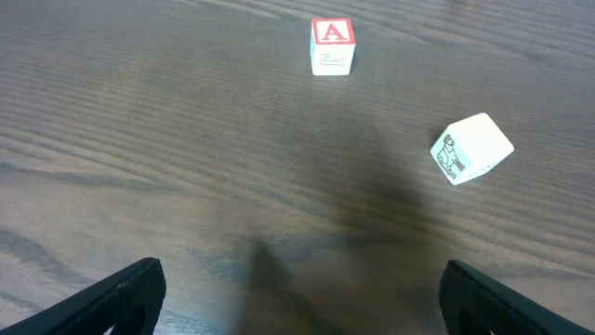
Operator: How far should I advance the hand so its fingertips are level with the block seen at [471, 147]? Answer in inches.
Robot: 3.7 inches
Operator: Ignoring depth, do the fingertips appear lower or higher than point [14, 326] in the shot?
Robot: higher
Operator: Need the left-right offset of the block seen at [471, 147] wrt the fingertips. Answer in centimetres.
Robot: 10.2 centimetres to the right
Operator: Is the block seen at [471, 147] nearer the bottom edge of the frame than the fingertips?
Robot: no
